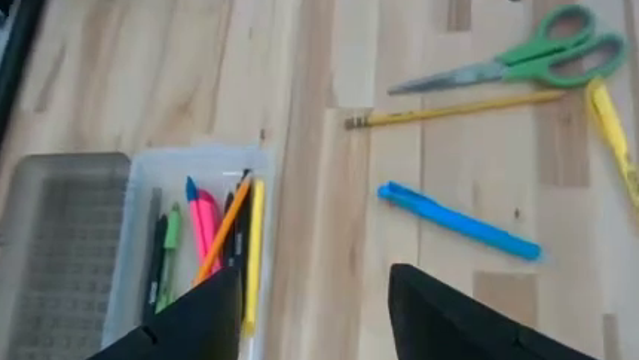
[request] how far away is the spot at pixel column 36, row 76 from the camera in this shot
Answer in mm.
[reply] 532 mm.
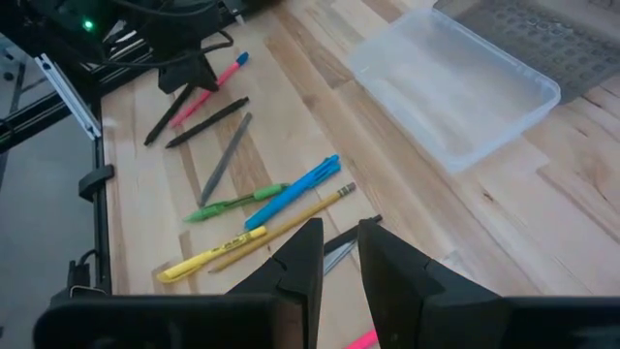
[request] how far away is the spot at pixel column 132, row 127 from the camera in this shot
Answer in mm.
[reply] 529 mm.
